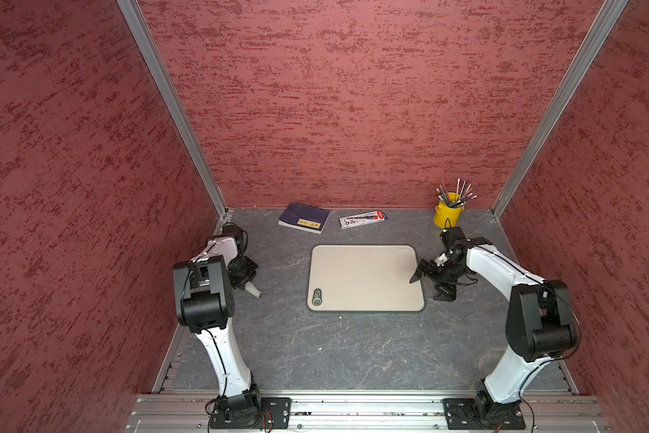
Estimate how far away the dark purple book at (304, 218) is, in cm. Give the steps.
Opposite edges: (282, 212), (325, 223)
Physical size ≈ 18.9 cm
Apparent size = √((325 − 282)² + (223 − 212)²) = 44 px
Focal length ≈ 290 px
Distance = focal length × physical size / apparent size = 290 × 18.9 / 44 = 124.6 cm
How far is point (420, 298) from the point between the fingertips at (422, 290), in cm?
6.3
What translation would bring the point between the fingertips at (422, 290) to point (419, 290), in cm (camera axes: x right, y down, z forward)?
1.0, 1.1, 7.0
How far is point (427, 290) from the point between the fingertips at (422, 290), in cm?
8.4
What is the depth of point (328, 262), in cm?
105.9
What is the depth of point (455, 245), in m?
0.713
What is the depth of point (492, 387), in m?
0.646
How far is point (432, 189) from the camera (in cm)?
118.4
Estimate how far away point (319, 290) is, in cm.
97.5
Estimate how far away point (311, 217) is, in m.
1.202
